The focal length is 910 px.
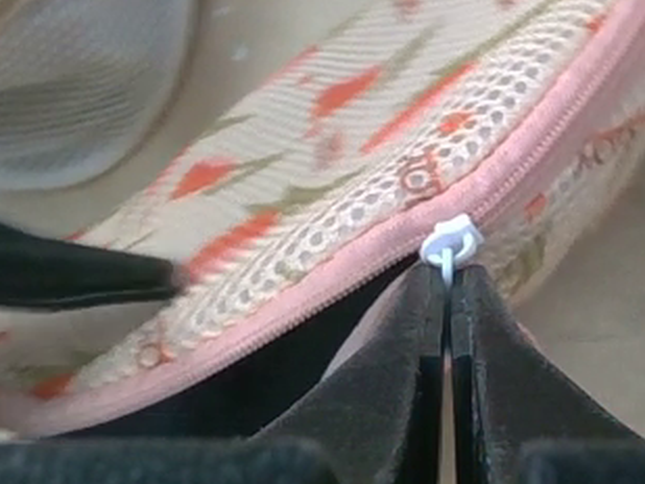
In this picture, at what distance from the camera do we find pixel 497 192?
0.460 feet

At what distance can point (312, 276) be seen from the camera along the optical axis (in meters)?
0.146

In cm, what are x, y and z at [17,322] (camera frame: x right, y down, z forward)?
(-6.0, 1.6, 19.2)

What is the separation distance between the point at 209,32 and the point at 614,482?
0.351m

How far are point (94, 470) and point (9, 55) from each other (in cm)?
29.8

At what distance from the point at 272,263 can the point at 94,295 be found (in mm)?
35

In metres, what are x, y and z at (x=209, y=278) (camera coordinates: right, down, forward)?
(-0.020, 0.006, 0.170)

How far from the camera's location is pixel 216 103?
0.358 m

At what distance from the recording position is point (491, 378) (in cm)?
9.3

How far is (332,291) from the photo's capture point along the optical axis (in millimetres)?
146

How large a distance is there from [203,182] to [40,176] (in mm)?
200

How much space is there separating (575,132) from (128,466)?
122mm

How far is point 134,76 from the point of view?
34.7cm

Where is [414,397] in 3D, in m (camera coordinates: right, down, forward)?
(0.009, 0.015, 0.090)

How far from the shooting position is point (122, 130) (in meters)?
0.365

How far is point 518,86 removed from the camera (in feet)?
0.475

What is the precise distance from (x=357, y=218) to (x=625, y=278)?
141 millimetres

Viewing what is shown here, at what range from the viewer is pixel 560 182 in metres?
0.147
